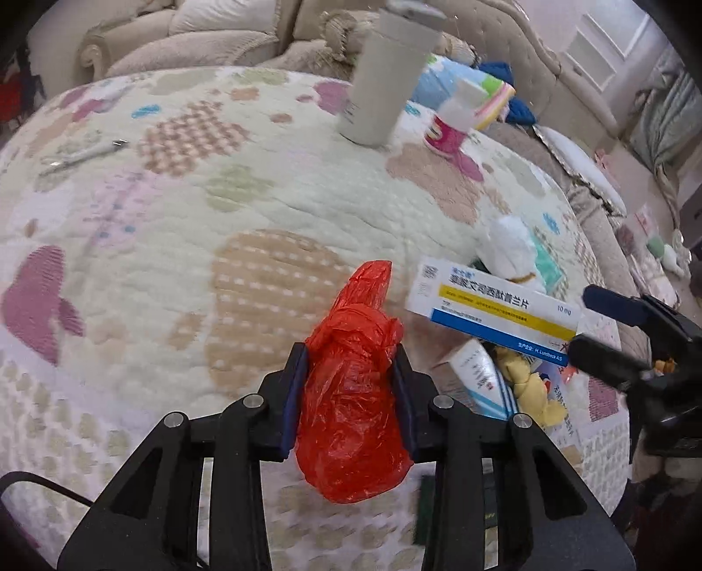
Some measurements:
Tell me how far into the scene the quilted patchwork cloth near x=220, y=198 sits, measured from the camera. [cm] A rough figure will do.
18 centimetres.
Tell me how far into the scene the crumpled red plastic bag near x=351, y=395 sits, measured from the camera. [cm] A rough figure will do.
10 centimetres.
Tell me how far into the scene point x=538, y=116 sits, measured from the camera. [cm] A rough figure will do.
109 centimetres.
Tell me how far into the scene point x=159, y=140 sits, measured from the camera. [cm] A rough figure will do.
20 centimetres.
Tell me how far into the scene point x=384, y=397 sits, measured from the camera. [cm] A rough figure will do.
10 centimetres.
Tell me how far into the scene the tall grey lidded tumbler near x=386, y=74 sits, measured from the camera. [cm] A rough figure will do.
19 centimetres.
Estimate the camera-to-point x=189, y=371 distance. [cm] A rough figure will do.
13 centimetres.
